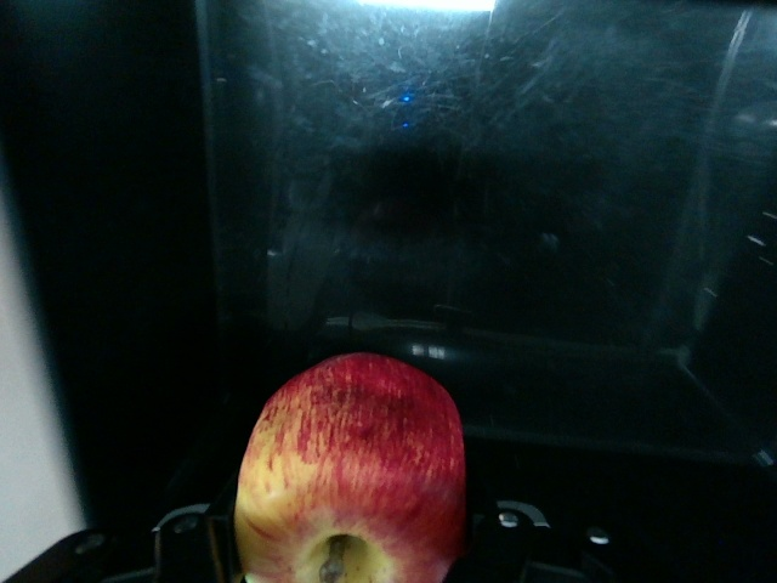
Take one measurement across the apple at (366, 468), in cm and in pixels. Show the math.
True span ≈ 5.9 cm
Opposite edges: (240, 468), (464, 468)
Apparent span = 464 - 240 = 224 px
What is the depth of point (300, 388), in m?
0.135
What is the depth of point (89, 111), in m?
0.131
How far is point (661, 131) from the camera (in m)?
0.180
